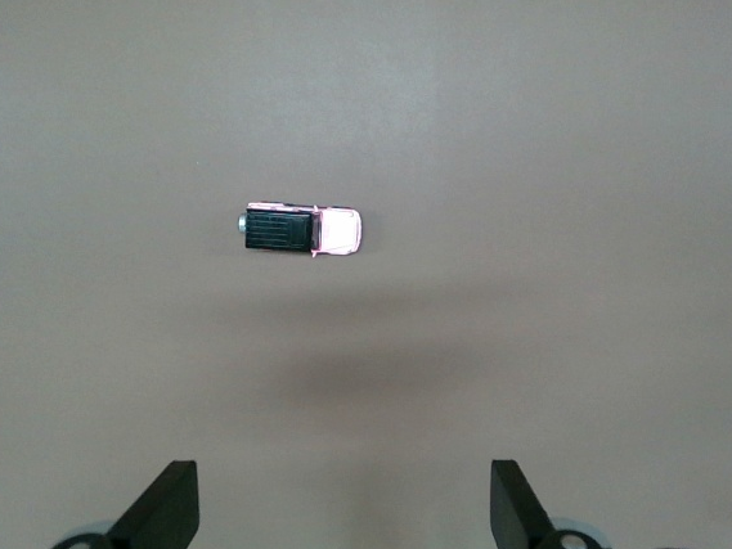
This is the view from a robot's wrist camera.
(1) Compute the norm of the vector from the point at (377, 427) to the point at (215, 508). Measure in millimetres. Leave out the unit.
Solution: 239
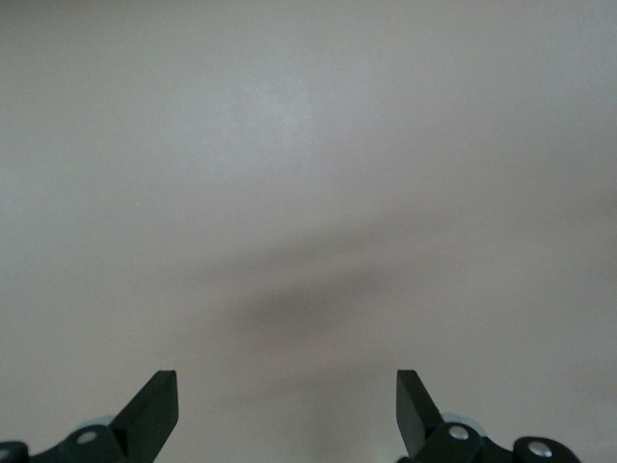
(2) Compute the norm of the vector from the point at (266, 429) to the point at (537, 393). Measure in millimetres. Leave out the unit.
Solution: 446
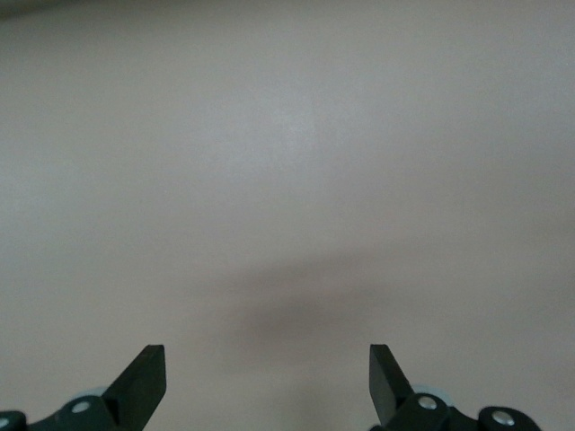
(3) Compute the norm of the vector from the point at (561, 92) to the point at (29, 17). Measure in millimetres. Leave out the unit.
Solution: 873
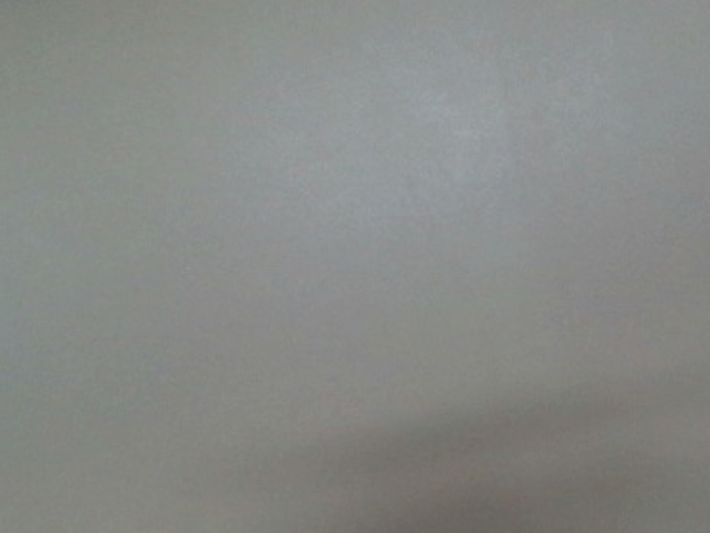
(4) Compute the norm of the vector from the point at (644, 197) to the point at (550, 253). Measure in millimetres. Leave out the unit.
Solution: 83
